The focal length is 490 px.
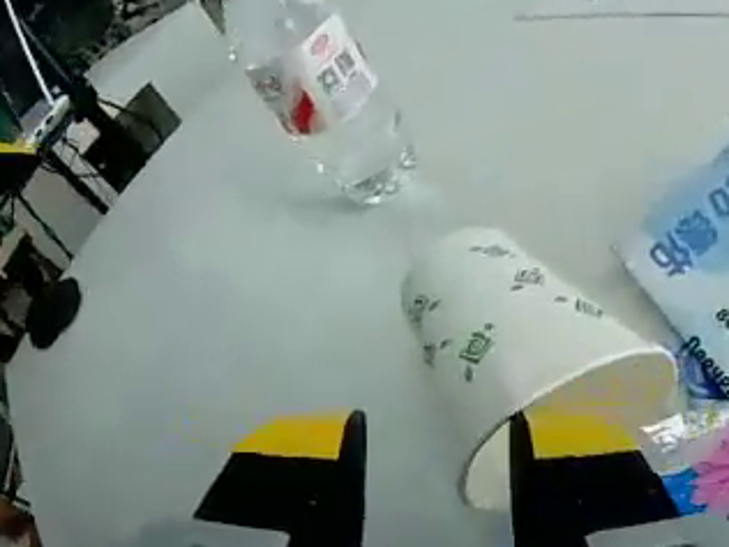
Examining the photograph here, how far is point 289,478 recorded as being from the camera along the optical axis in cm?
8.5

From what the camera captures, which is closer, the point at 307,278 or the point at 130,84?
the point at 307,278

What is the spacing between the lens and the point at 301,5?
219 millimetres

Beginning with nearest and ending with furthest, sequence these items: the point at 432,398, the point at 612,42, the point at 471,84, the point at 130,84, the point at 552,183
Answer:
the point at 432,398 < the point at 552,183 < the point at 612,42 < the point at 471,84 < the point at 130,84

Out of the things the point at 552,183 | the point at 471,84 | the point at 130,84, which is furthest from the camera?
the point at 130,84

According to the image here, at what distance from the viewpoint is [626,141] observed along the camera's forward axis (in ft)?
0.759

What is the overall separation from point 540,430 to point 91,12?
560.8 centimetres

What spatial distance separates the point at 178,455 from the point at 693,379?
0.276m

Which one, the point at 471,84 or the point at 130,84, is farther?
the point at 130,84

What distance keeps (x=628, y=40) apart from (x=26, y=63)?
0.755 meters

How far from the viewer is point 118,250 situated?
50.9cm

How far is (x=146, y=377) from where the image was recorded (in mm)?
341

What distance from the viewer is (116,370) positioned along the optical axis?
14.55 inches

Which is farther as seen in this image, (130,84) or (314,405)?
(130,84)

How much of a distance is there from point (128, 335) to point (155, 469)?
147mm

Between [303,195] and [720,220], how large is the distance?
286mm

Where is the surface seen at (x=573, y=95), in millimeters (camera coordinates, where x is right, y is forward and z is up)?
(131, 274, 110)

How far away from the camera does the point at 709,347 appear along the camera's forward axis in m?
0.137

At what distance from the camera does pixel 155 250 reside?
453 mm

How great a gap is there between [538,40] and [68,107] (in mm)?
637

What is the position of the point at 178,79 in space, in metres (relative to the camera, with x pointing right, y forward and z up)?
(-0.777, 1.777, 0.752)

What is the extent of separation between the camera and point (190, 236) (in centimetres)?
42.8

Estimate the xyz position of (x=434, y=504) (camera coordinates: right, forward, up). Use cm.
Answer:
(2.6, 18.5, -9.6)
